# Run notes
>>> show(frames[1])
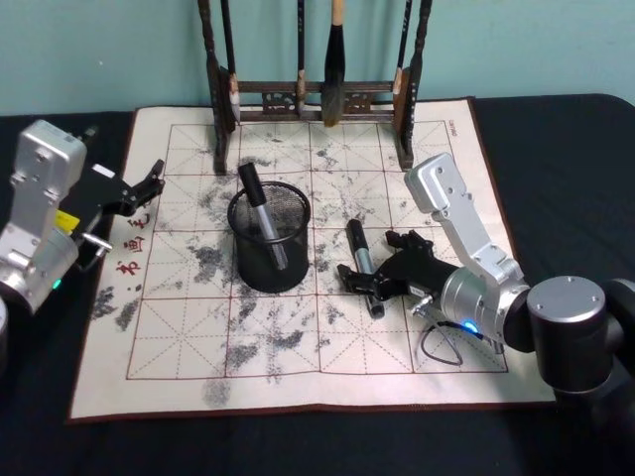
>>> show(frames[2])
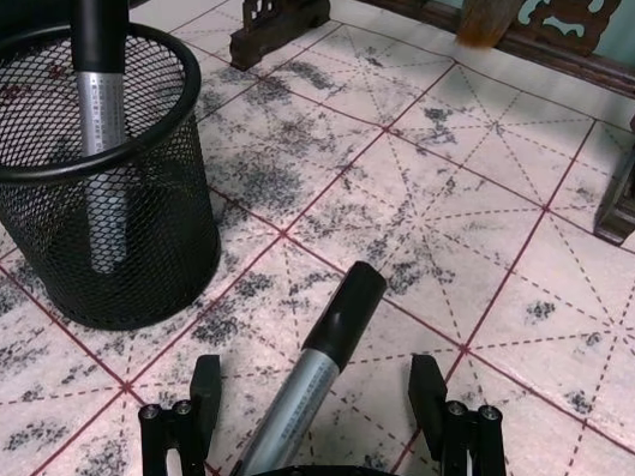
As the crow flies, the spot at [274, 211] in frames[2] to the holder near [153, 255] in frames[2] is 83 mm.
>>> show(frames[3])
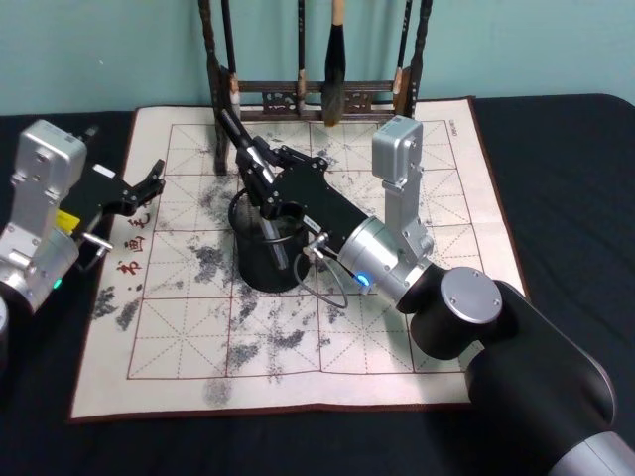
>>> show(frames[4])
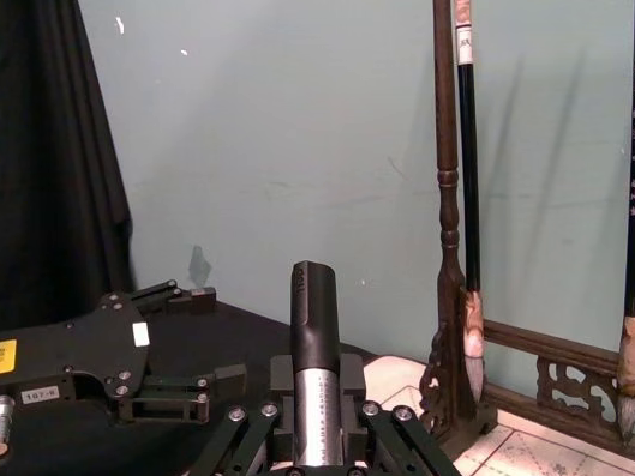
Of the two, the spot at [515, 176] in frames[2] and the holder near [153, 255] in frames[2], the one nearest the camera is the holder near [153, 255] in frames[2].
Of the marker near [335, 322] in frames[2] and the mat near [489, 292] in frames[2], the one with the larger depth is the mat.
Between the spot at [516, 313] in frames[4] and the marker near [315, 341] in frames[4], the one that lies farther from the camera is the spot at [516, 313] in frames[4].
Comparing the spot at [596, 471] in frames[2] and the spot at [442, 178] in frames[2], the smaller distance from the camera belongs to the spot at [596, 471] in frames[2].
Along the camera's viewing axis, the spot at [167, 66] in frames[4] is 693 mm out.
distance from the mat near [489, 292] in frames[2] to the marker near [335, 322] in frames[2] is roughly 80 mm
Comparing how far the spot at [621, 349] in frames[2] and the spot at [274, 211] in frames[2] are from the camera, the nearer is the spot at [621, 349] in frames[2].
